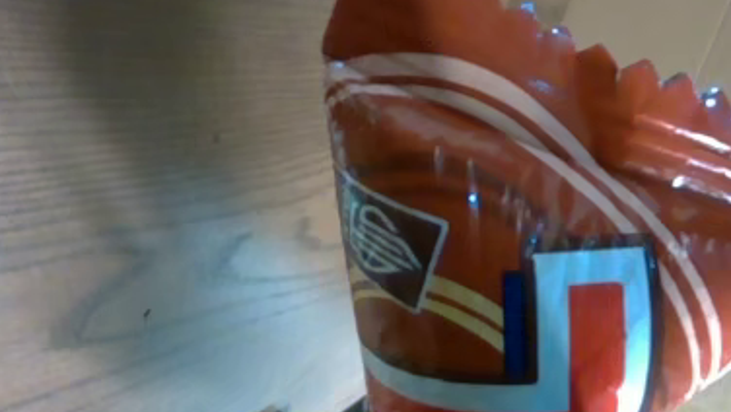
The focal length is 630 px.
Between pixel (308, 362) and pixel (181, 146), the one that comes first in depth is pixel (181, 146).
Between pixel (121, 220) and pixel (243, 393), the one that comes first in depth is pixel (121, 220).
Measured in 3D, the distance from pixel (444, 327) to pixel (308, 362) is 52.7 cm.
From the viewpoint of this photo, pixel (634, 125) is 6.3 cm away.
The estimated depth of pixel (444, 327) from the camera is 6.2 cm.
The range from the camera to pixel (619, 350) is 6.1 cm.
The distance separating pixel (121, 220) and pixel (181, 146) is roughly 4.7 cm.
